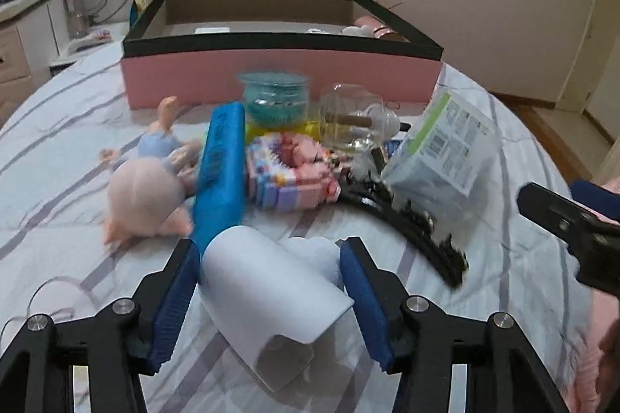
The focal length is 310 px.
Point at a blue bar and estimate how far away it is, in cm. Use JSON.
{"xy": [222, 172], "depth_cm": 15.6}
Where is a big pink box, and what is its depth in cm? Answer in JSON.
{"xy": [191, 79], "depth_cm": 22.6}
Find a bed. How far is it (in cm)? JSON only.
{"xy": [22, 186], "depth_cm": 16.1}
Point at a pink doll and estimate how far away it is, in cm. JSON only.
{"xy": [148, 197], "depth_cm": 13.3}
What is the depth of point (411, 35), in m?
0.281
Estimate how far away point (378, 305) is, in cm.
7.5
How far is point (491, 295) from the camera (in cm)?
12.6
